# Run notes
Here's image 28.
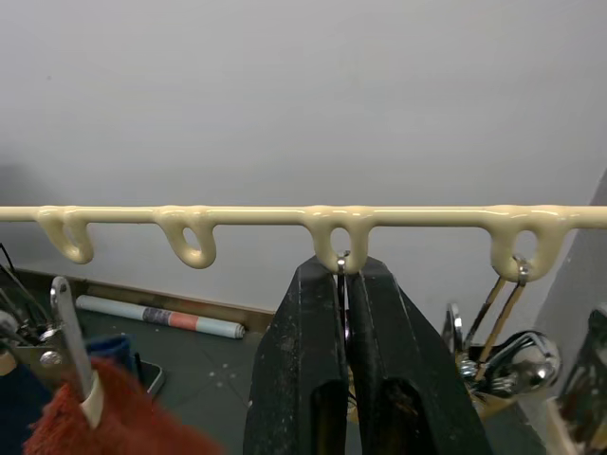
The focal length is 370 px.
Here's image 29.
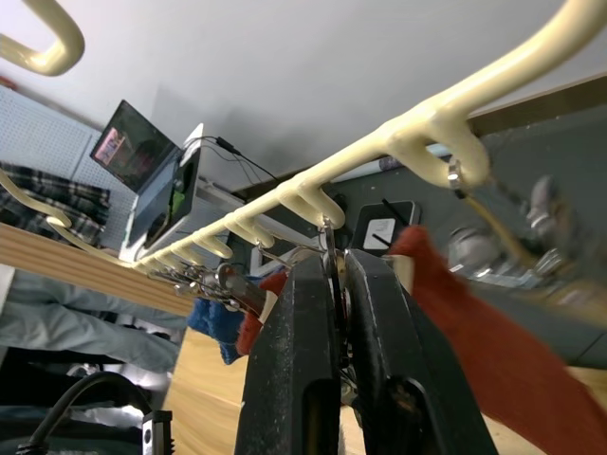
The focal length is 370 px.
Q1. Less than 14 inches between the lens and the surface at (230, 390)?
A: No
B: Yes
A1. A

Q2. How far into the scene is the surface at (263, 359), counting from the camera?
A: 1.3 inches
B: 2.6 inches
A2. B

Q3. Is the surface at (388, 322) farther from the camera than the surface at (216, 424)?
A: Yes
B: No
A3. B

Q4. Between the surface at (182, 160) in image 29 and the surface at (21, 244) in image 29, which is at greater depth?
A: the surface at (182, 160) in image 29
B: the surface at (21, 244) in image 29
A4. A

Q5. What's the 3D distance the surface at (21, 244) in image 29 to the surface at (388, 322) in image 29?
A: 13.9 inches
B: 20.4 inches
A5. B

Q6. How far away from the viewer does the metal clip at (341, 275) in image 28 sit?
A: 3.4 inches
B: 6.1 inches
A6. A

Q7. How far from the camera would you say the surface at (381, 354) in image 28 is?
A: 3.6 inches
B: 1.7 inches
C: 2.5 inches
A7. C

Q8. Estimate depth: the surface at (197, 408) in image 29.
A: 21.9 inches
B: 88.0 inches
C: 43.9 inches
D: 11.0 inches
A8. A

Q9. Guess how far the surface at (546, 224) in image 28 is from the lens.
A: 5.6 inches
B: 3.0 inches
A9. B

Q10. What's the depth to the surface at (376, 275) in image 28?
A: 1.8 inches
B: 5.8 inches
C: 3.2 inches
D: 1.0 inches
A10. C

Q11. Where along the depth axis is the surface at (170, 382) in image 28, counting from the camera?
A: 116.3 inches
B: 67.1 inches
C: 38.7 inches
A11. C

